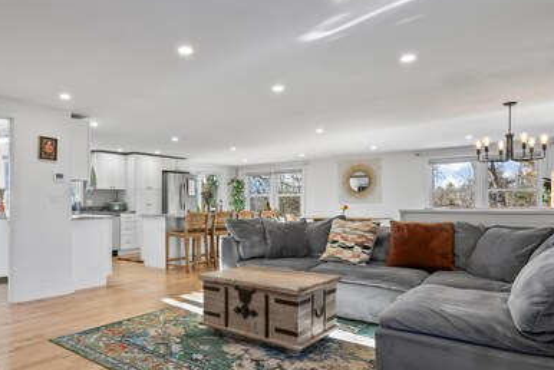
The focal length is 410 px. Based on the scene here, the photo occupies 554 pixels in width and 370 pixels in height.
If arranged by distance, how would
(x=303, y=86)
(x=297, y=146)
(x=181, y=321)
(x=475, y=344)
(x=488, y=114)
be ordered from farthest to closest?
(x=297, y=146), (x=488, y=114), (x=303, y=86), (x=181, y=321), (x=475, y=344)

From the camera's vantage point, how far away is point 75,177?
486cm

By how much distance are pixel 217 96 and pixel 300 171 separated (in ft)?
22.7

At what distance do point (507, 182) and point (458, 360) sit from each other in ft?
24.7

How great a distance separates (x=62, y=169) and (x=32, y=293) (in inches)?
57.5

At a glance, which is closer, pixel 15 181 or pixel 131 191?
pixel 15 181

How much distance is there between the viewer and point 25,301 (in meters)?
3.97

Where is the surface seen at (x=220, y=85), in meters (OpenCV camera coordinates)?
(-0.58, -0.98, 4.03)

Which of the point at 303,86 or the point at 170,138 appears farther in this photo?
the point at 170,138

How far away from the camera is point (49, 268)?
4.30m

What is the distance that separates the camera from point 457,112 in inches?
223

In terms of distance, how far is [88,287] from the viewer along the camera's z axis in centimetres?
477

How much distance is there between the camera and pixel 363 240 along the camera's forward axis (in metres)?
4.19

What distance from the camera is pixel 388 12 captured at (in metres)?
2.70

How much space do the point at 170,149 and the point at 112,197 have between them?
1.83 m

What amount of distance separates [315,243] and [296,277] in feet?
5.10

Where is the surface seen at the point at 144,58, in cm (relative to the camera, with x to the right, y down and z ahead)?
(-107, -101, 318)

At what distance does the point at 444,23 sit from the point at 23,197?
13.7 ft

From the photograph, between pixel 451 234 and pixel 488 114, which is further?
pixel 488 114

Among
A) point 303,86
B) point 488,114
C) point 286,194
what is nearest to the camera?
point 303,86

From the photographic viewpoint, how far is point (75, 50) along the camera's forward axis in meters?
2.95

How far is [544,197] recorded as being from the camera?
7.92 metres

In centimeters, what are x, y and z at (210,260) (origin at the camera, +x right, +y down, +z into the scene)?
(-116, 129, 678)
